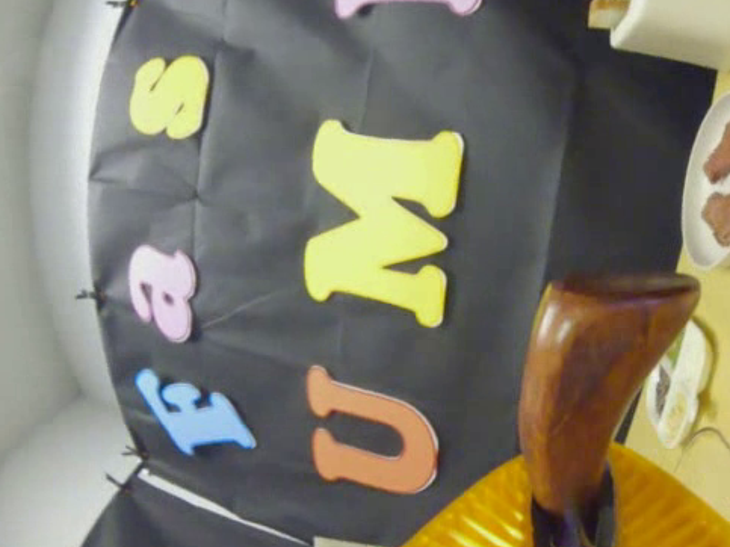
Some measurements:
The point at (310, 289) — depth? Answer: about 0.948 m
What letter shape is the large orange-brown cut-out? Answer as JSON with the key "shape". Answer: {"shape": "U"}
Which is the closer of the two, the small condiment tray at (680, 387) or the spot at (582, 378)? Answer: the spot at (582, 378)
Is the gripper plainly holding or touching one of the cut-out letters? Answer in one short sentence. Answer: No, the gripper is not plainly holding or touching any of the letters.
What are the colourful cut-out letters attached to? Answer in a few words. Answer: A black sheet
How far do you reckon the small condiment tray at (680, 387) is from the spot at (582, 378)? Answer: about 0.518 m
